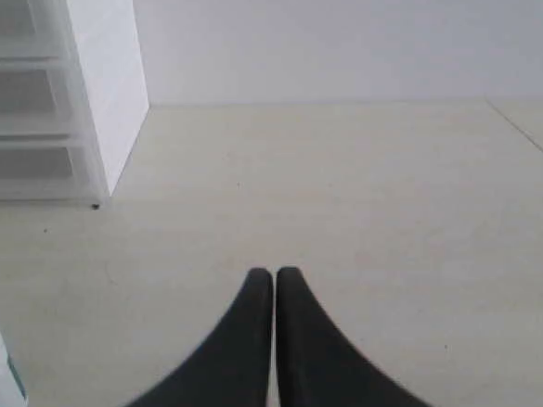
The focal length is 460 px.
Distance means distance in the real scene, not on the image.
[request] Measure the straight-line distance from pixel [391, 173] to pixel [223, 209]. Reply in plain English.
[reply] The distance separating pixel [391, 173] and pixel [223, 209] is roughly 197mm.
[request] Does pixel [145, 360] lie beyond 200mm of the camera?
[reply] yes
[request] What's the camera depth reading for pixel [254, 120]? Reply in plain English.
[reply] Along the camera's viewing axis, pixel [254, 120] is 640mm out.
[request] Could you tell me how far apart pixel [68, 49] and pixel [254, 120] really are? Reply in plain English.
[reply] In the real scene, pixel [68, 49] and pixel [254, 120] are separated by 291mm, point to point.
[request] Checking: how far is pixel [68, 49] from my camera right now? Reply in plain English.
[reply] Measured from the camera, pixel [68, 49] is 390mm away.
[request] depth from camera for pixel [223, 209]
Reply in plain English.
[reply] The distance between the lens and pixel [223, 209] is 466mm.
[request] Find the depth of pixel [493, 311]. Reply in plain English.
[reply] Looking through the camera, pixel [493, 311] is about 351mm away.
